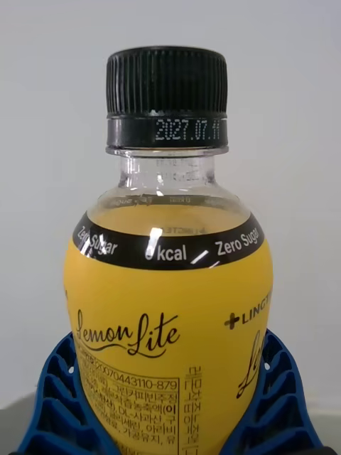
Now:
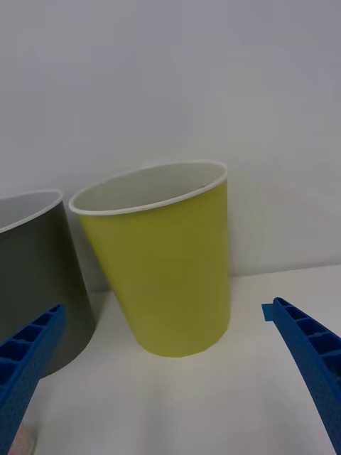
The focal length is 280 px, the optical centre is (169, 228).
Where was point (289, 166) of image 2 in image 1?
out of view
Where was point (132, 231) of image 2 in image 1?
out of view
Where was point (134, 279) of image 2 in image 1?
out of view
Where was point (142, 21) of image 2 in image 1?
out of view
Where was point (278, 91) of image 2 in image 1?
out of view
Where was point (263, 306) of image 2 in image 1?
out of view
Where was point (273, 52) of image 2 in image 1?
out of view
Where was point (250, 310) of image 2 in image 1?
out of view
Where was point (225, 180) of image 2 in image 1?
out of view
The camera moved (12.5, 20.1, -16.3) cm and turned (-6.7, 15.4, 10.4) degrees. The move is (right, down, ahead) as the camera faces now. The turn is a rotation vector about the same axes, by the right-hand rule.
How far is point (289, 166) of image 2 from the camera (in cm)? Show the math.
Match in image 1: out of view, so can't triangulate
Depth ≈ 44.3 cm
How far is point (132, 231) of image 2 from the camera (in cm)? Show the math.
Match in image 1: out of view, so can't triangulate
Depth ≈ 29.1 cm
